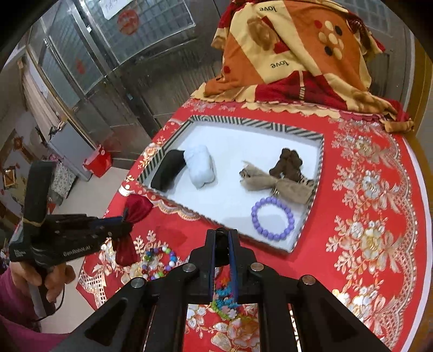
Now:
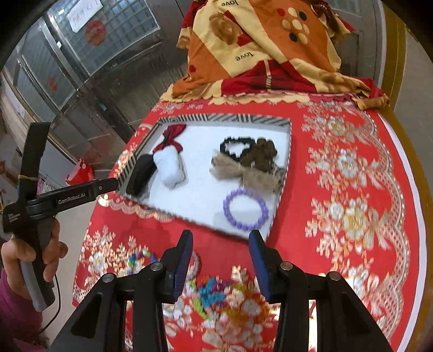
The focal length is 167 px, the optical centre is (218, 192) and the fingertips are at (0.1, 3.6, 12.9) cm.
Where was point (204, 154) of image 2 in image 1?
[235, 158]
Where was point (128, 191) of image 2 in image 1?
[153, 184]
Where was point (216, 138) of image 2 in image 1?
[247, 143]
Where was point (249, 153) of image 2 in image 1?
[279, 163]
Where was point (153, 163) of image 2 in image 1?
[183, 159]
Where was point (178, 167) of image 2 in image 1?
[209, 167]
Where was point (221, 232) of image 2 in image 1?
[248, 239]
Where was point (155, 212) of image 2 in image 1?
[181, 209]
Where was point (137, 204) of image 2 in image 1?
[161, 199]
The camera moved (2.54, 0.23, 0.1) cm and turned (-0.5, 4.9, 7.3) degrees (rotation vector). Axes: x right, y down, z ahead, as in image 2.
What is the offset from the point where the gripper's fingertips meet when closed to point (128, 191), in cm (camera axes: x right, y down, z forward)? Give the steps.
Same point in image 1: (153, 184)
Lens distortion: too large to triangulate
Depth ~ 30.8 cm
Right of the camera ~ -18.4 cm
Down from the camera ~ -0.2 cm
From the fingertips = (right, down, depth) - fingertips = (-18.4, -0.2, 30.8) - (0.1, 3.6, 12.9) = (-18.5, -3.8, 17.9) cm
Between the fingers? no
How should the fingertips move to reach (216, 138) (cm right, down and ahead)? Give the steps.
Same point in image 1: (247, 143)
Lens distortion: too large to triangulate
Depth ~ 34.3 cm
Right of the camera ~ -0.3 cm
Down from the camera ~ -11.3 cm
From the fingertips = (right, down, depth) - fingertips = (-0.3, -11.3, 34.3) - (0.1, 3.6, 12.9) = (-0.4, -14.9, 21.4) cm
Between the fingers? no
